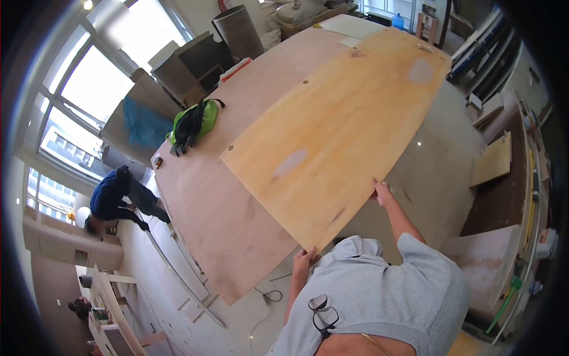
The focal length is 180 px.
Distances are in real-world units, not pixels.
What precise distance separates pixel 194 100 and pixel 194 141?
2.618ft

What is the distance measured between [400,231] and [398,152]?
0.425m

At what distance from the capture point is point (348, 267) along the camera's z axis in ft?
1.313

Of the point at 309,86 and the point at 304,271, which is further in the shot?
the point at 309,86

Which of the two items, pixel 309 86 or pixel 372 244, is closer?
pixel 372 244

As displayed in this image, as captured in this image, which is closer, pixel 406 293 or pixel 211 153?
pixel 406 293

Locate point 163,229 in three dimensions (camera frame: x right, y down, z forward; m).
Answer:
(-1.488, 0.511, 1.768)

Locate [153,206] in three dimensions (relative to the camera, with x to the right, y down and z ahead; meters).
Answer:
(-1.647, 0.237, 1.786)

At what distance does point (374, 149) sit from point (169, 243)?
2101 mm

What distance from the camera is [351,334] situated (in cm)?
15.1

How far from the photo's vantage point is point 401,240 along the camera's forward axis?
1.141ft

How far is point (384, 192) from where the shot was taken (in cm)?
58.5

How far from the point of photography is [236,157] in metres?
0.897

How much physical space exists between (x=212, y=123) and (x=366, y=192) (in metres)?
0.932

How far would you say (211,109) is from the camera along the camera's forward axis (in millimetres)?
1015

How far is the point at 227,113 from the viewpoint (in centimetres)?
104.1

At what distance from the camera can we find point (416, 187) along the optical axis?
4.543 ft

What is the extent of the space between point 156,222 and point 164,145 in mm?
1270

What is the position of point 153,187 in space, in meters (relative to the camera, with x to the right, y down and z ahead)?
(-2.099, -0.004, 2.275)

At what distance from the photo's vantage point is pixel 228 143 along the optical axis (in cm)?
93.8

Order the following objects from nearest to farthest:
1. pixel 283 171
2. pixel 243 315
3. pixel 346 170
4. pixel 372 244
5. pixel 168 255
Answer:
pixel 372 244
pixel 346 170
pixel 283 171
pixel 243 315
pixel 168 255

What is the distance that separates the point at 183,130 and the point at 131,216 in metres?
2.662

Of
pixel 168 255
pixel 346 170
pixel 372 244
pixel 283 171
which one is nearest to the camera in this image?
pixel 372 244
